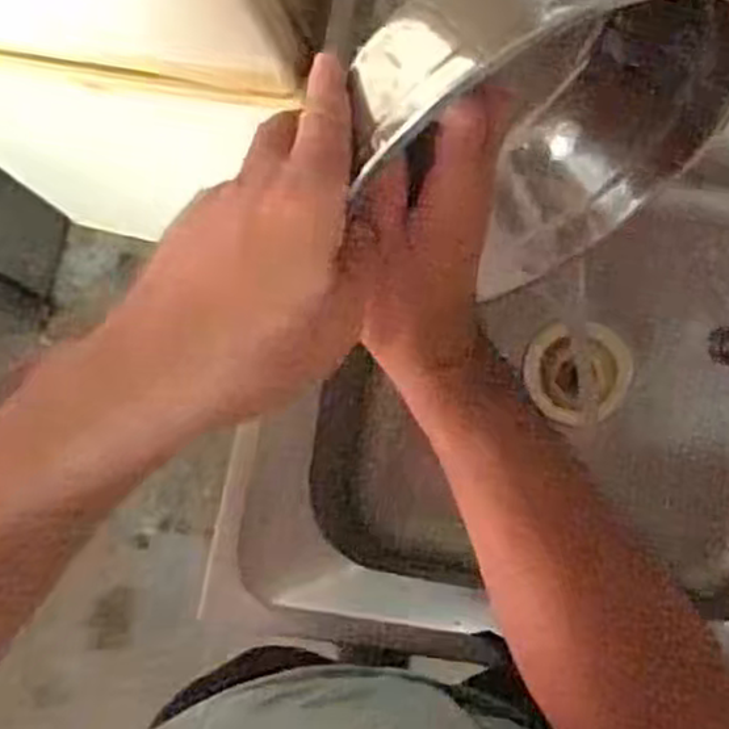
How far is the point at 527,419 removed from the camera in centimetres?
42.7

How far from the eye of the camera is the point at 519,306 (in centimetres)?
88.6

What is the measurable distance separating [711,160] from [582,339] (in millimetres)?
212

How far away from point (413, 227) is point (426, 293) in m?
0.030

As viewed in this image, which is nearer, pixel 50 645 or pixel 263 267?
pixel 263 267

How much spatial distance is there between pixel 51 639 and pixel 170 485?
0.283 m

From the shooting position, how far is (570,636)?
0.408 metres

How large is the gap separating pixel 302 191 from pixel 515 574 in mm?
208

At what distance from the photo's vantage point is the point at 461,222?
1.339 feet

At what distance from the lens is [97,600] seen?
1.575m

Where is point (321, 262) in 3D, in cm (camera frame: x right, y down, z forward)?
(-1.2, -3.6, 32.7)

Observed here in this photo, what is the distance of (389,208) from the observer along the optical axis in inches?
15.30

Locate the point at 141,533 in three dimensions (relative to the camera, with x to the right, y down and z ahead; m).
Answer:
(-0.342, 0.273, 1.591)

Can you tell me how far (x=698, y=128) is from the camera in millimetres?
447

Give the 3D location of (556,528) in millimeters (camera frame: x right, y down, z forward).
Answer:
(91, 76, 416)

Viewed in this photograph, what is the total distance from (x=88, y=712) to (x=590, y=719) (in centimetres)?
130.9

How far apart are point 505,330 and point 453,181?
50.2 cm

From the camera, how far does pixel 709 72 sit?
16.83 inches

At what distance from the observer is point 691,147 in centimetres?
45.6
